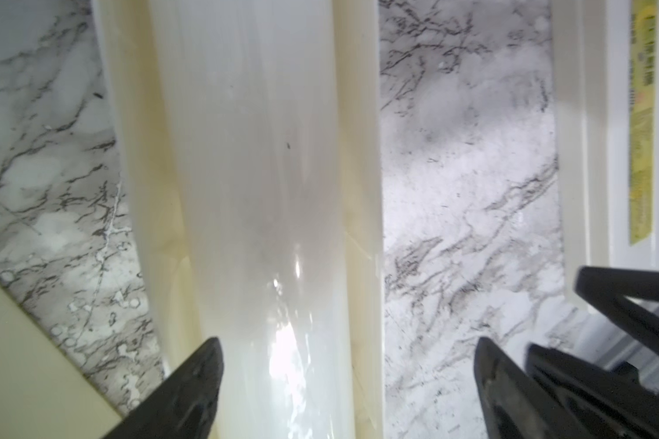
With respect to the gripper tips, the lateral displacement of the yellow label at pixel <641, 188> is 22.0 centimetres to the right.
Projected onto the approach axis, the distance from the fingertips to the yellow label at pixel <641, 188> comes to 13.0 centimetres.
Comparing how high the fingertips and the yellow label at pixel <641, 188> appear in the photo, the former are lower.
